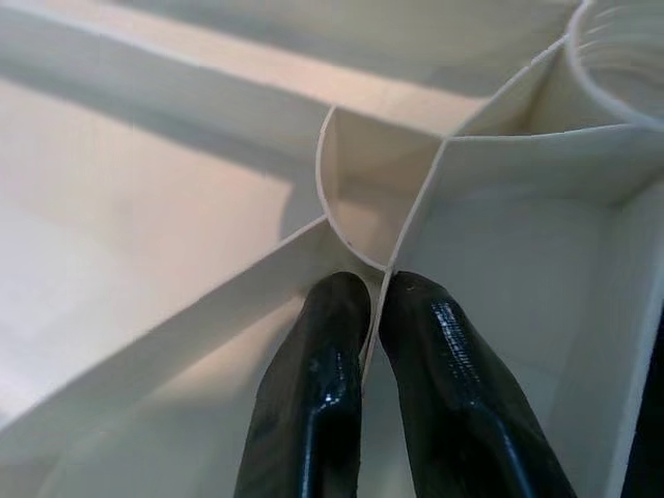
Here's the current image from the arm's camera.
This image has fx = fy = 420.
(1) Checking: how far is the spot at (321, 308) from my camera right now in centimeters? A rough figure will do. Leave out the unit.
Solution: 8
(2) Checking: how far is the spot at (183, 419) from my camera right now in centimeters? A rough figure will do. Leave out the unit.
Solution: 11
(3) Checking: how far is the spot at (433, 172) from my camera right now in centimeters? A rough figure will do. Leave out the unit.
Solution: 10
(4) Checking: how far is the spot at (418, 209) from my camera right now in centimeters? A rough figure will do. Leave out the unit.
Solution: 10
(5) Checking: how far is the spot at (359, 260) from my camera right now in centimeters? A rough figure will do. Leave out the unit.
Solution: 10
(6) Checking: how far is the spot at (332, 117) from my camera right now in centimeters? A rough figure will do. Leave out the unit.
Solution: 12
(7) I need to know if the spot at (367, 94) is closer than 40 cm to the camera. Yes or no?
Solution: Yes
